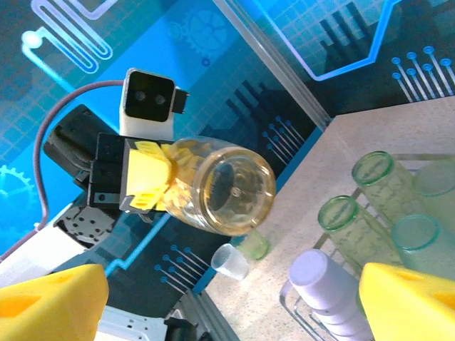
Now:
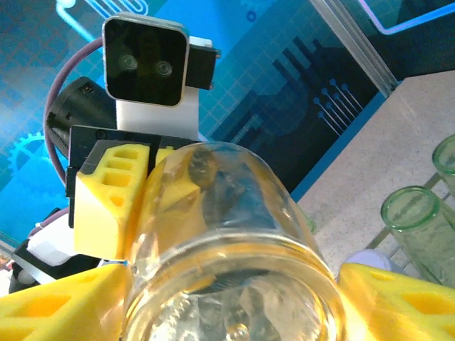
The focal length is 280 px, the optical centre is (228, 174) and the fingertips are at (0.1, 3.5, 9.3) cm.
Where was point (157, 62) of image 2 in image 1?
[156, 96]
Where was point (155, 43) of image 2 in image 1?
[156, 85]
